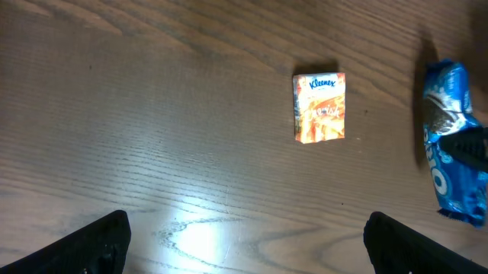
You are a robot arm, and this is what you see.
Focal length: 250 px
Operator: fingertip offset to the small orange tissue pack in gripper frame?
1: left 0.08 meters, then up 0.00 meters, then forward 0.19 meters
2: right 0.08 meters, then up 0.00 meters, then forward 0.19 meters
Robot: 2
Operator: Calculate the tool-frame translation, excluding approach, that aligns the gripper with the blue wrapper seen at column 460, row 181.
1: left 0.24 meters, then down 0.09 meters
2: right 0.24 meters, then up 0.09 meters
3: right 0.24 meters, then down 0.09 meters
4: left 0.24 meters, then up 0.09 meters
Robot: 3
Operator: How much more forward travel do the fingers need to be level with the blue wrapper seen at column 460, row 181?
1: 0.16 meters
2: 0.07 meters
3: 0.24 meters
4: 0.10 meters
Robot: 1
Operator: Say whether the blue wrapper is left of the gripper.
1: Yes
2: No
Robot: 2
